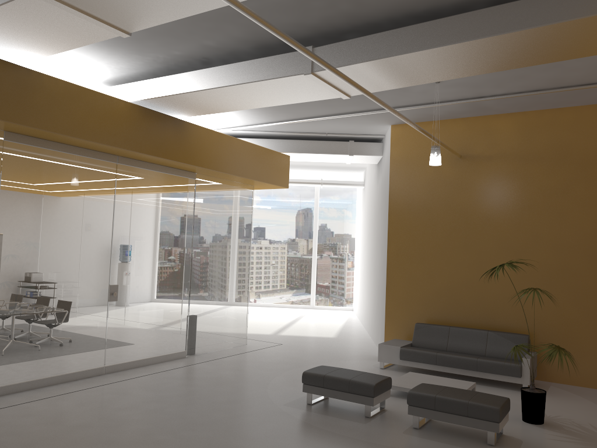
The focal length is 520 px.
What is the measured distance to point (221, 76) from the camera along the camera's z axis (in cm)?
675

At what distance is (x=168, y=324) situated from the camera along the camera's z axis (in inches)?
346

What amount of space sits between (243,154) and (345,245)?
357 inches

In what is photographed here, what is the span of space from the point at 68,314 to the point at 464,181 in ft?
22.5

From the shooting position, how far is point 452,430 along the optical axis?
19.1 ft

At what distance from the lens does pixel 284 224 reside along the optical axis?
59.8 feet

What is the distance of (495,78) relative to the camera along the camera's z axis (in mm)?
7327

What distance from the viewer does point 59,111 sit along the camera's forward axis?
6.51m

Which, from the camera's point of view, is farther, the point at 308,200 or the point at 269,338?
the point at 308,200

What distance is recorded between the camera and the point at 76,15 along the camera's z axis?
493 cm

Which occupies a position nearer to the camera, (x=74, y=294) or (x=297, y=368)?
(x=74, y=294)

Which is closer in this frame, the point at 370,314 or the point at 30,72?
the point at 30,72

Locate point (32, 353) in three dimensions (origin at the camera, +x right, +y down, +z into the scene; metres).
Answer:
(-3.47, 1.70, 6.76)

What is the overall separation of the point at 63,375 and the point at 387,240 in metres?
6.02

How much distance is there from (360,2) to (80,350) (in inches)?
232

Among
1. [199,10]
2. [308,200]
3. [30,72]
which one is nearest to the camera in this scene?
[199,10]

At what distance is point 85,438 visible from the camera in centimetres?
512

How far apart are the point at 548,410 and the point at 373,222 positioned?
6.55 metres

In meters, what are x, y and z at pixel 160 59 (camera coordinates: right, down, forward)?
(-1.91, -2.27, 7.14)

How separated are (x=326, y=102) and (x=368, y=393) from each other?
4.92m

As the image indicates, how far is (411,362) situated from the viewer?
854cm

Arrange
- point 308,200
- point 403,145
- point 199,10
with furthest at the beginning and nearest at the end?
1. point 308,200
2. point 403,145
3. point 199,10

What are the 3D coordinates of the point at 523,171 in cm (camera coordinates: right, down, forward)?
(383, -89, 881)
